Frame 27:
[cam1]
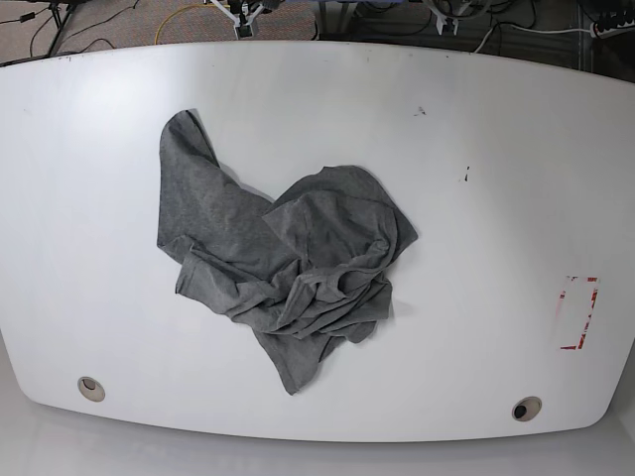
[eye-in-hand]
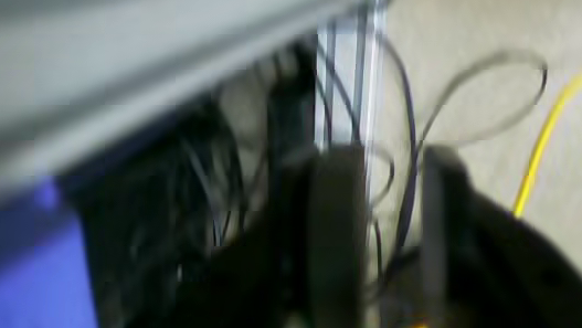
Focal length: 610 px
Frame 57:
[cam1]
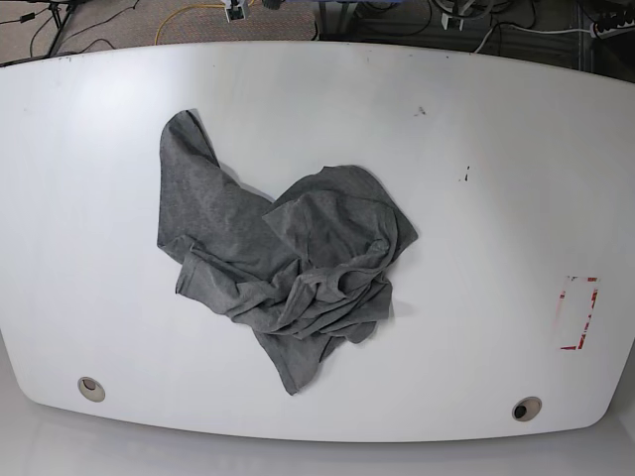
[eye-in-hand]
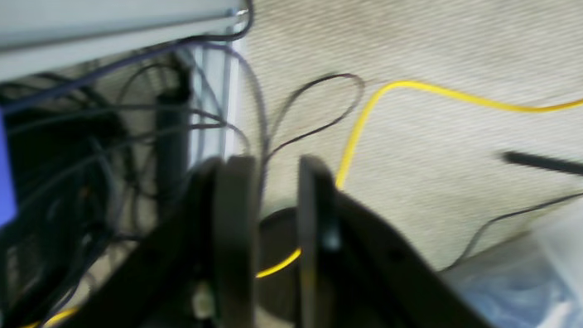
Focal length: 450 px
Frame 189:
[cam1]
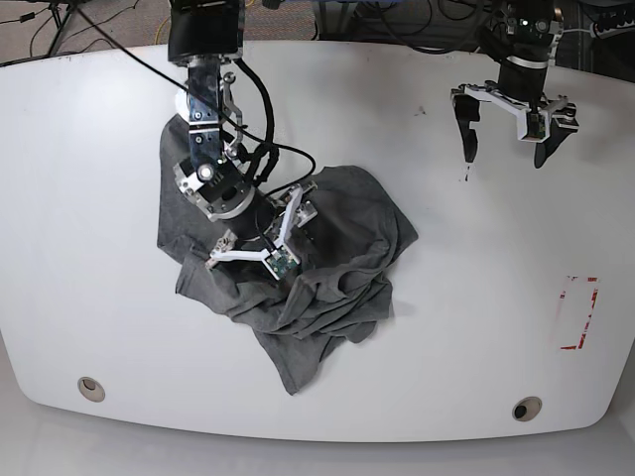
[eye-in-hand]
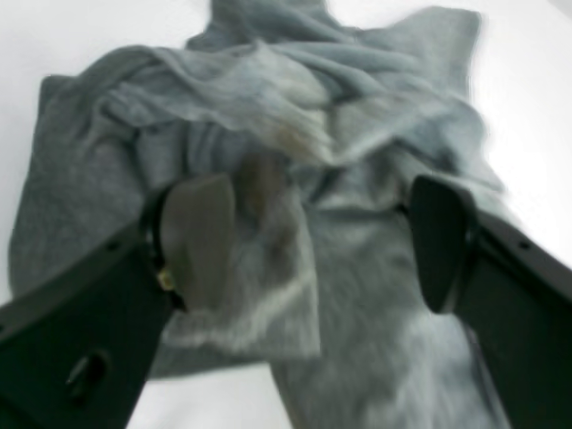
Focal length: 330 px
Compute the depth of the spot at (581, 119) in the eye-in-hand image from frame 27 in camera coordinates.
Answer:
About 56.8 cm.
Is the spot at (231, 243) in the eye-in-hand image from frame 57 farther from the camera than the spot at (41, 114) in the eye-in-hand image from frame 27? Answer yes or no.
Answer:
No.
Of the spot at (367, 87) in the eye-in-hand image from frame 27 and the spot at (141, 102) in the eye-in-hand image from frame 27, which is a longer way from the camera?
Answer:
The spot at (367, 87) in the eye-in-hand image from frame 27.
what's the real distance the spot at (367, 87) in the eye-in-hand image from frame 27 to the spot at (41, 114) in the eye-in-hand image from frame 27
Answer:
About 46.7 cm.
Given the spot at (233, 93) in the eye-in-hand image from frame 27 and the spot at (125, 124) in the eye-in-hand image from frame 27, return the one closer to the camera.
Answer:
The spot at (125, 124) in the eye-in-hand image from frame 27.
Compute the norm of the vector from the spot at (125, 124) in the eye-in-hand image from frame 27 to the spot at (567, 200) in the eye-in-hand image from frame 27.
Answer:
About 51.7 cm.
